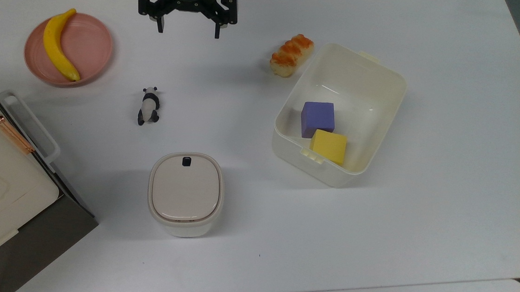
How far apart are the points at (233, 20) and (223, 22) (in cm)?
2.2
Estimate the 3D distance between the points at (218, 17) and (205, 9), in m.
0.032
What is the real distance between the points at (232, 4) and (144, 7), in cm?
13.4
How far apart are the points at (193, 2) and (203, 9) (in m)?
0.020
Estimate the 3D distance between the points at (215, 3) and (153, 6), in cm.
9.6
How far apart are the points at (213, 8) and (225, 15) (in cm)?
2.3
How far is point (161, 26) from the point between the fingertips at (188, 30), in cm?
4.5
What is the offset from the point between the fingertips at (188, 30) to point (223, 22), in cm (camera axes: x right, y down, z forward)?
5.7, -0.4, -3.6
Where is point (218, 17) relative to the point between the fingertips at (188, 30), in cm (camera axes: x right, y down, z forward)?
5.0, -0.8, -5.3
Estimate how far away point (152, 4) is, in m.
0.641
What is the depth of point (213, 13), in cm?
62.6
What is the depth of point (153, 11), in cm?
64.0
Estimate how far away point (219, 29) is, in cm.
67.0
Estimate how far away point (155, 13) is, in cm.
63.5
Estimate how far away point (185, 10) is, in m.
0.625
